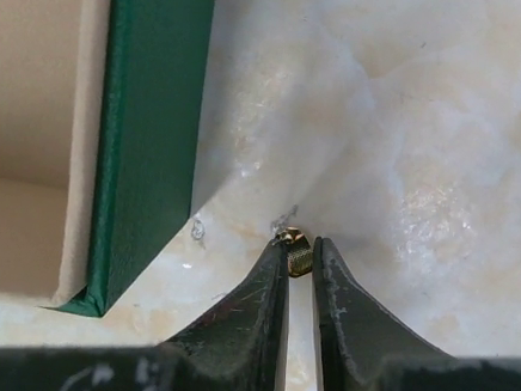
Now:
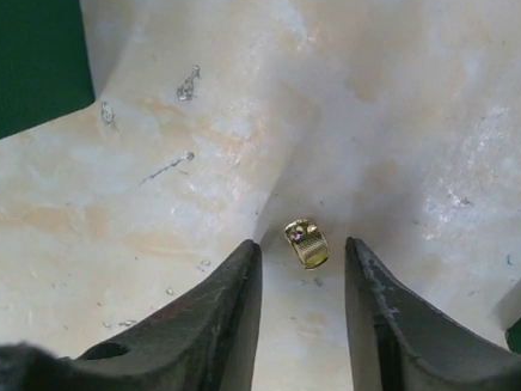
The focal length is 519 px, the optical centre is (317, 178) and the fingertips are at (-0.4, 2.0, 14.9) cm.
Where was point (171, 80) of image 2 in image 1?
[268, 213]
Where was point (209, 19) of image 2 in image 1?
[316, 167]
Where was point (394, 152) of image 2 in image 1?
[459, 310]
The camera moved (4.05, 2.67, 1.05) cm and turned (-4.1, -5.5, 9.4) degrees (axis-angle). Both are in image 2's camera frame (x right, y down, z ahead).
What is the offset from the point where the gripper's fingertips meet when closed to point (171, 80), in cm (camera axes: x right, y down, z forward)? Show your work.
In image 1: (268, 213)
Lens distortion: small
With the camera's turn undone = (268, 213) rotated by (4.1, 5.5, -9.4) degrees = (321, 179)
Parallax in x = 321 - 171 = 150 px
Pixels from centre = 321 - 317 = 4 px
Depth = (focal length × move right - pixels from centre × move ahead) / parallax = (519 × 4.05 - 4 × 1.05) / 150 = (2101.95 - 4.2) / 150 = 2097.75 / 150 = 14.0 cm
Right of the camera = (x - centre x) × depth / focal length = (171 - 317) × 14.0 / 519 = -3.9 cm
Down from the camera = (y - centre y) × depth / focal length = (80 - 178) × 14.0 / 519 = -2.6 cm
Offset = (right, down, depth) - fingertips = (-3.9, -2.6, 14.0) - (-0.4, 2.0, 14.9) = (-3.5, -4.6, -0.9) cm
Between the fingers? no
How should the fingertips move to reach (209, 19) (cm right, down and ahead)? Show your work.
In image 1: (316, 167)
Lens distortion: small
With the camera's turn undone = (316, 167) rotated by (4.1, 5.5, -9.4) degrees = (361, 126)
Parallax in x = 361 - 209 = 152 px
Pixels from centre = 361 - 317 = 44 px
Depth = (focal length × move right - pixels from centre × move ahead) / parallax = (519 × 4.05 - 44 × 1.05) / 152 = (2101.95 - 46.2) / 152 = 2055.75 / 152 = 13.5 cm
Right of the camera = (x - centre x) × depth / focal length = (209 - 317) × 13.5 / 519 = -2.8 cm
Down from the camera = (y - centre y) × depth / focal length = (19 - 178) × 13.5 / 519 = -4.1 cm
Offset = (right, down, depth) - fingertips = (-2.8, -4.1, 13.5) - (-0.4, 2.0, 14.9) = (-2.4, -6.1, -1.4) cm
Between the fingers? no
